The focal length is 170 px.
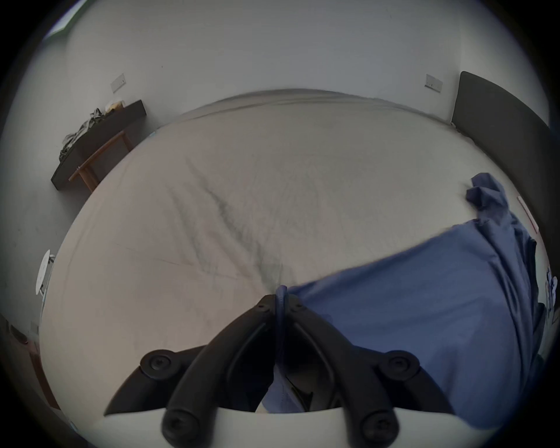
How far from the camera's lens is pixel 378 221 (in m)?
0.17

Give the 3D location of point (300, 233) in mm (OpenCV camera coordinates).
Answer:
(21, 9, 168)

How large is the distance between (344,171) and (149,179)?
389mm

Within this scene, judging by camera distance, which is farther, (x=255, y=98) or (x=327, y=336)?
(x=255, y=98)

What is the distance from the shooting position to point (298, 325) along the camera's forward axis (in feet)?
0.24

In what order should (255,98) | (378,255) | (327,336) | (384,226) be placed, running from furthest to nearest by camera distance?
(255,98)
(384,226)
(378,255)
(327,336)

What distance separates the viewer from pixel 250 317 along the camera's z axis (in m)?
0.08

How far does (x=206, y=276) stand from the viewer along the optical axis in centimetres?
14.5

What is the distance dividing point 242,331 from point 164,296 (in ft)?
0.40

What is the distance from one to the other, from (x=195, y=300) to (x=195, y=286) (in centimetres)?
1.4

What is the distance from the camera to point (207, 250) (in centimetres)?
16.2

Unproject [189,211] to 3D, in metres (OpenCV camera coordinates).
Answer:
(-0.123, -0.018, 0.203)

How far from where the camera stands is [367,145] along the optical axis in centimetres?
28.1

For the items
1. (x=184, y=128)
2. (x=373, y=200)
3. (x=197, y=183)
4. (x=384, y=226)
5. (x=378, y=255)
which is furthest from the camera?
(x=184, y=128)

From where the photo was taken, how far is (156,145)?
443 millimetres

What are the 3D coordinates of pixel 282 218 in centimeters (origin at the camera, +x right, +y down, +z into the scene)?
(0.2, -0.7, 18.1)

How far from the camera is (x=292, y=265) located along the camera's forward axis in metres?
0.15

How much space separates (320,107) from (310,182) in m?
0.47

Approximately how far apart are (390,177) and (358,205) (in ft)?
0.32

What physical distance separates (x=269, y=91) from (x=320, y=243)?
100.1cm

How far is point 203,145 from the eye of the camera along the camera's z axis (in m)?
0.34

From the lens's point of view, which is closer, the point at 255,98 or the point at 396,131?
the point at 396,131

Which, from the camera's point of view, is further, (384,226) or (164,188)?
(164,188)
